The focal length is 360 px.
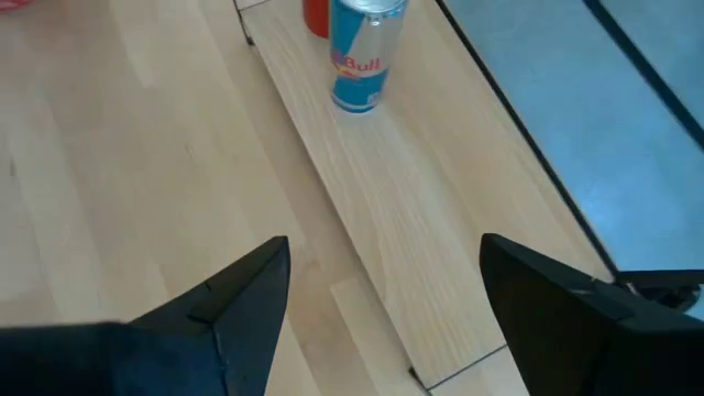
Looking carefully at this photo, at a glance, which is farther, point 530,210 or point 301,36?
point 301,36

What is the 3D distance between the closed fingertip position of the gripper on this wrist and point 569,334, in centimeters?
5.2

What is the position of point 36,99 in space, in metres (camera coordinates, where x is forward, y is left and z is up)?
(0.381, 0.337, 0.108)

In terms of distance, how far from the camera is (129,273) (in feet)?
1.117

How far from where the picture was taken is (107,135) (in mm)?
375

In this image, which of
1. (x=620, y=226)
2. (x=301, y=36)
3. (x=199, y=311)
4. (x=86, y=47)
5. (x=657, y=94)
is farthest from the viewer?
(x=657, y=94)

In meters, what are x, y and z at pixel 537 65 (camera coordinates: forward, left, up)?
(1.419, -0.746, 0.537)

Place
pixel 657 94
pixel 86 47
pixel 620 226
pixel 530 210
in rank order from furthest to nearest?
pixel 657 94 → pixel 620 226 → pixel 86 47 → pixel 530 210

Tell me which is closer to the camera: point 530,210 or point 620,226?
point 530,210

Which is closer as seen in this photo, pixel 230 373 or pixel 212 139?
pixel 230 373

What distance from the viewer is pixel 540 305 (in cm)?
7.6

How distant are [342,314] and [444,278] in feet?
0.337

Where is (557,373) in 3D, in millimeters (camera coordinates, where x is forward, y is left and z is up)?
(72, -42, -35)

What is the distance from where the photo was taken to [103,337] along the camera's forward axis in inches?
1.53

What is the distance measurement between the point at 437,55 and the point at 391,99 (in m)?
0.072

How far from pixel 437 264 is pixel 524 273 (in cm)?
24.0

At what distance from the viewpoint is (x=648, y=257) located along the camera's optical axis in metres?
1.236

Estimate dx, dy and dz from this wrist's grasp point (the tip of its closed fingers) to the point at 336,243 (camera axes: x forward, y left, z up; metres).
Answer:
(0.250, 0.025, -0.025)

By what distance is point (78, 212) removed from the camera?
0.352 meters

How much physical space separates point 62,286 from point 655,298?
55.5cm

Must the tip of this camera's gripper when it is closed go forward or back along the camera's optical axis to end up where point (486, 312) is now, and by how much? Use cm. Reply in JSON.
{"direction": "forward", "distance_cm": 19.8}

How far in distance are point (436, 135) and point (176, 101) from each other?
28.0cm

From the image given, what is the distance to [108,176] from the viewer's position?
364 mm

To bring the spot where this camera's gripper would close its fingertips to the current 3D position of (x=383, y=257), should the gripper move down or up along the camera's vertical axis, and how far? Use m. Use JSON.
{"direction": "down", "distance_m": 0.032}

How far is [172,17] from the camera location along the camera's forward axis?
41.6cm

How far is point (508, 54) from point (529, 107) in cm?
24.2

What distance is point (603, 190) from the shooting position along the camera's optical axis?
128.8 centimetres
